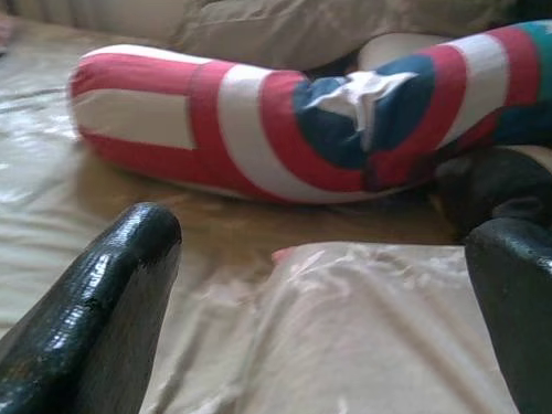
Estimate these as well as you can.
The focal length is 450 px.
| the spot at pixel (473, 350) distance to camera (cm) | 40.5 |
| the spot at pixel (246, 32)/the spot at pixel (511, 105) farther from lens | spot at pixel (246, 32) |
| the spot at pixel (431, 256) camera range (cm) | 52.2 |
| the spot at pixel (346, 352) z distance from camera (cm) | 40.7 |
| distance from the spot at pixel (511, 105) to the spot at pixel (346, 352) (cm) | 45.0 |
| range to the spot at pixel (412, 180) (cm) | 67.4 |
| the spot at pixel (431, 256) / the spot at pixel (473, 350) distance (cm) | 13.8 |
